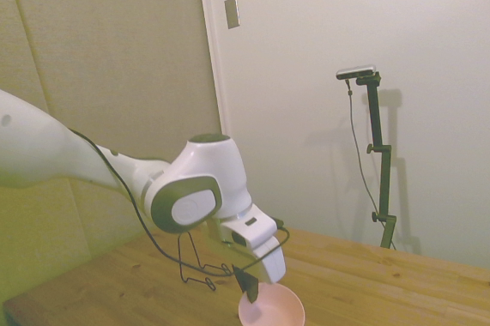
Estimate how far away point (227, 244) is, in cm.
62.0
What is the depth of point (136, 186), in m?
0.54
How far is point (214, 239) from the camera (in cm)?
65.2
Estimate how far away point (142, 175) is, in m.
0.53
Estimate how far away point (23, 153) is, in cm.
37.1
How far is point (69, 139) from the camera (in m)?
0.46
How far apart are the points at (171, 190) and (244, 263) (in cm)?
21.1
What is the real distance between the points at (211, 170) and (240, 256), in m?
0.18
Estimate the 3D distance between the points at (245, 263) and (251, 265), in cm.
2.0
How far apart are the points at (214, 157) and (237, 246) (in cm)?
18.0
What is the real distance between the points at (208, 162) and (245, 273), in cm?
24.0
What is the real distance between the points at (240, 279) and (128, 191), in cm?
27.1
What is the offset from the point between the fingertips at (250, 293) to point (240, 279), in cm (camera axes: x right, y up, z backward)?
-1.8, 3.6, 2.1
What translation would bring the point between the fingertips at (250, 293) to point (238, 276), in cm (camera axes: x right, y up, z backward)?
-2.4, 4.0, 1.7
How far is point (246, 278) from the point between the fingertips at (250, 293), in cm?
6.1
